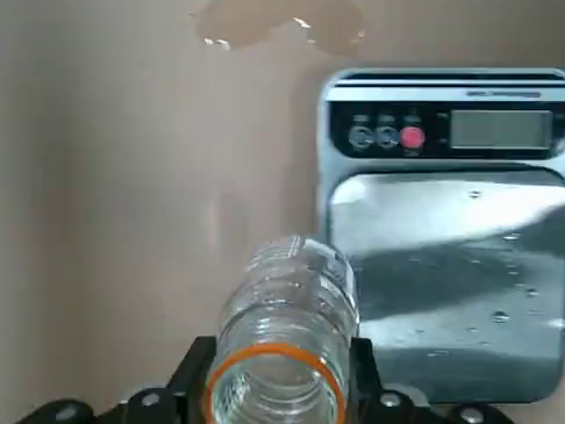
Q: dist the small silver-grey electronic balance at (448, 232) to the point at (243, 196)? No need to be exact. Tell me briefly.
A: Around 0.13 m.
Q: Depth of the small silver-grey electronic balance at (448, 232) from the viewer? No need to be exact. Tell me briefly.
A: Roughly 0.26 m from the viewpoint.
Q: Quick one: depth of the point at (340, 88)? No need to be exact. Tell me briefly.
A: It's about 0.25 m away.
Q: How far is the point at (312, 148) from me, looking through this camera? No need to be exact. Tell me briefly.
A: The point at (312, 148) sits about 0.28 m away.
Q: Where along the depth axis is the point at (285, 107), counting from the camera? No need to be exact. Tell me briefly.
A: Depth: 0.28 m.
